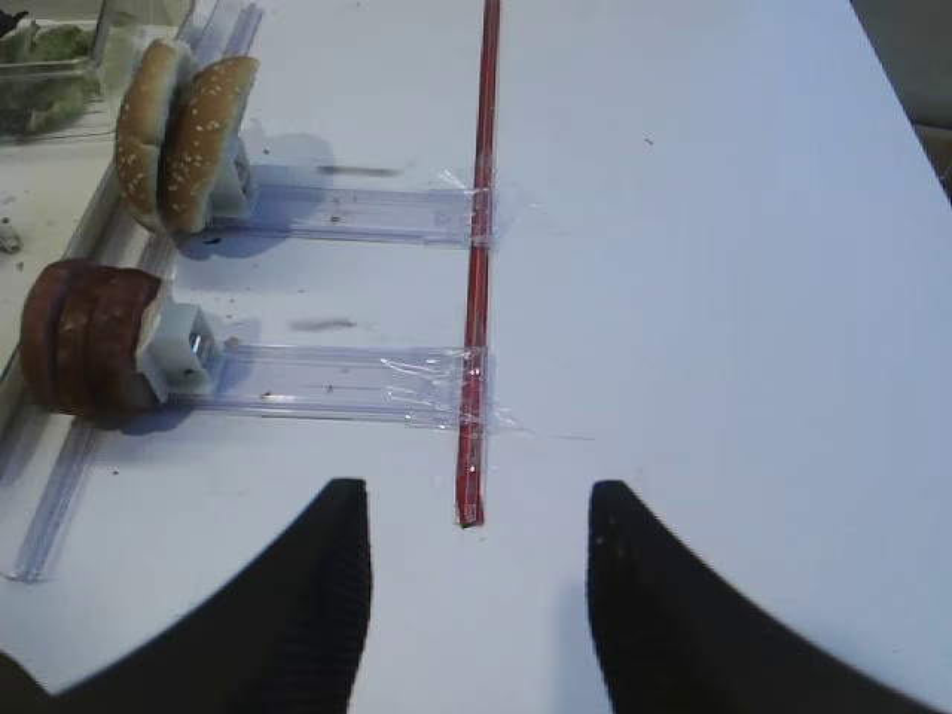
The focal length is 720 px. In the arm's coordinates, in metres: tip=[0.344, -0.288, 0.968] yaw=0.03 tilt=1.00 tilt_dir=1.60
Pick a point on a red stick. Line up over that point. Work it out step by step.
Red stick: at (481, 267)
Spot straight below the gripper: (478, 682)
Error right in the picture ≈ 0.002 m
Error up in the picture ≈ 0.194 m
Picture right, in the arm's axes = (cos(yaw), sin(yaw)) = (cos(0.03), sin(0.03)) = (1.000, 0.030)
Picture up, in the arm's axes = (-sin(yaw), cos(yaw)) = (-0.030, 1.000)
Move = error right × picture right + error up × picture up = 0.002 × (1.000, 0.030) + 0.194 × (-0.030, 1.000) = (-0.004, 0.194) m
Goal = tip + move = (0.344, -0.288) + (-0.004, 0.194) = (0.340, -0.094) m
Length of the move = √((-0.004)² + 0.194²) = 0.194 m
Already lined up (within 0.02 m)? 0.194 ≥ 0.02, so no
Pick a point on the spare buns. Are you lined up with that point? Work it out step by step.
Spare buns: at (177, 134)
Spot straight below the gripper: (478, 682)
Error right in the picture ≈ -0.134 m
Error up in the picture ≈ 0.213 m
Picture right, in the arm's axes = (cos(yaw), sin(yaw)) = (cos(0.03), sin(0.03)) = (1.000, 0.030)
Picture up, in the arm's axes = (-sin(yaw), cos(yaw)) = (-0.030, 1.000)
Move = error right × picture right + error up × picture up = -0.134 × (1.000, 0.030) + 0.213 × (-0.030, 1.000) = (-0.140, 0.209) m
Goal = tip + move = (0.344, -0.288) + (-0.140, 0.209) = (0.204, -0.079) m
Length of the move = √((-0.140)² + 0.209²) = 0.252 m
Lined up (within 0.02 m)? 0.252 ≥ 0.02, so no
